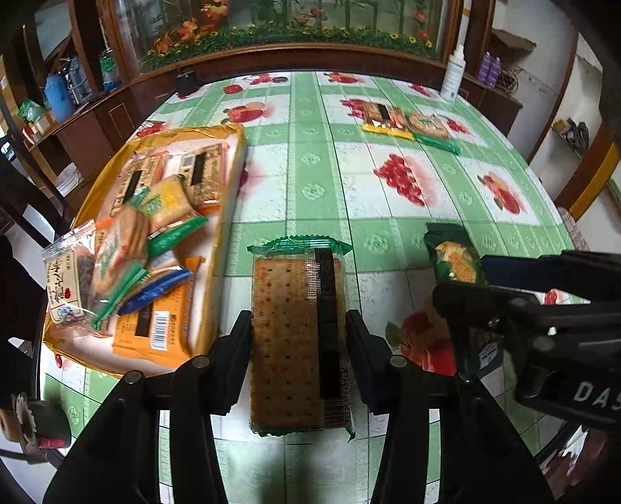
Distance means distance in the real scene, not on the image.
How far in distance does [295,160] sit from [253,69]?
41.75 inches

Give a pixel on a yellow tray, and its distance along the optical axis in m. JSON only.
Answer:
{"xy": [217, 248], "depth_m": 0.176}

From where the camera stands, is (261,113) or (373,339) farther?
(261,113)

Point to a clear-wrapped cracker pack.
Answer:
[296, 337]

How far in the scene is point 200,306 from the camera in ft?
0.59

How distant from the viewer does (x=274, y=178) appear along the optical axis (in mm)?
259

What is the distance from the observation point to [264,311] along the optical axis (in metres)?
0.11

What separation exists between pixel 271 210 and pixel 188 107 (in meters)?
0.37

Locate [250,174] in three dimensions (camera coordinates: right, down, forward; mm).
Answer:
(-56, -93, 265)

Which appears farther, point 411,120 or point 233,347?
point 411,120

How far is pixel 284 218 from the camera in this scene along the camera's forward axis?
22.9cm

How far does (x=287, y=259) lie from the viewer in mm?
121

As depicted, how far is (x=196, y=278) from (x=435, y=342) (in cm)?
20.8

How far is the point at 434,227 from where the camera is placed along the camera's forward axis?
0.377 feet

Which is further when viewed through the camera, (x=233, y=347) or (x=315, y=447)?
(x=315, y=447)

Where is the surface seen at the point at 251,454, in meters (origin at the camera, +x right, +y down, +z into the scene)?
(-0.034, 0.143, 0.124)

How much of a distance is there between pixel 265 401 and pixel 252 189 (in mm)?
213

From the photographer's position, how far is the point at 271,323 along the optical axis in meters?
0.11

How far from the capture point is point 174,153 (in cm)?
28.2
